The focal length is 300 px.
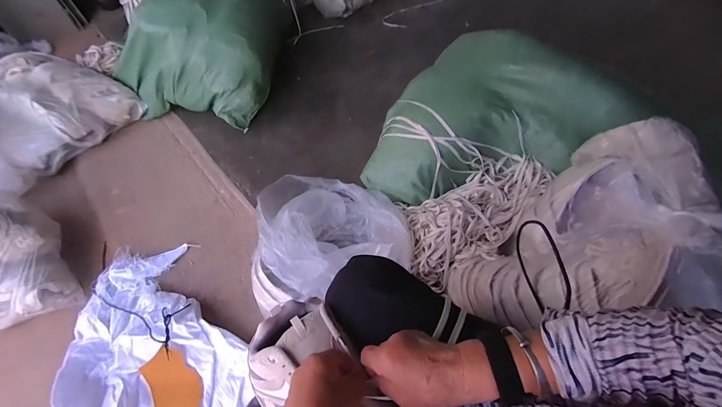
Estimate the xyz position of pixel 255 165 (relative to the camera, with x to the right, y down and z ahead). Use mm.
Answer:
(-377, -133, 1081)

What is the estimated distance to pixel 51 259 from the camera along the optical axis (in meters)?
0.851

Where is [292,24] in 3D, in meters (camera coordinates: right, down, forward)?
(-0.320, -0.839, 1.425)

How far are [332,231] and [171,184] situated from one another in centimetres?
63.1

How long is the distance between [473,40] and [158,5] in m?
0.996

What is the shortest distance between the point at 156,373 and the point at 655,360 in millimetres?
897

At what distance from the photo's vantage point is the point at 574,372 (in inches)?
10.25

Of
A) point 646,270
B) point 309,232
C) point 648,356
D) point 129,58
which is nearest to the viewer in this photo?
point 648,356

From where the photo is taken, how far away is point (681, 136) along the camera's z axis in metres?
0.496

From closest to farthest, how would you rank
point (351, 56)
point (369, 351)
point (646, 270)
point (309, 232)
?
point (369, 351), point (646, 270), point (309, 232), point (351, 56)

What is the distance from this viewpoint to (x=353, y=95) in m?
1.295

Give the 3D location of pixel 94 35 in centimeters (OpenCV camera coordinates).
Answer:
(-152.7, -95.9, 174.0)

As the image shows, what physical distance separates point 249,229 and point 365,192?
1.307 ft

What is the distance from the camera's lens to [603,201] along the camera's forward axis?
555mm

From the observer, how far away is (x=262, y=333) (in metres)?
0.390

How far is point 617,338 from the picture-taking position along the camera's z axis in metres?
0.255

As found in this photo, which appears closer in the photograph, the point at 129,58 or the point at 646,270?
the point at 646,270

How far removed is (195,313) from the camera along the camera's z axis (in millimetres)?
749

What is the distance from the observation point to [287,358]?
35.1 centimetres

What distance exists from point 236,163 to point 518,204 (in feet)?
3.022

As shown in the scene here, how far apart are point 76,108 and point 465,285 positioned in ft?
4.789

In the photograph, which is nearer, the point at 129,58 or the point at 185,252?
the point at 185,252

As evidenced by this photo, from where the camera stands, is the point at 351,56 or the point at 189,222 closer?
the point at 189,222
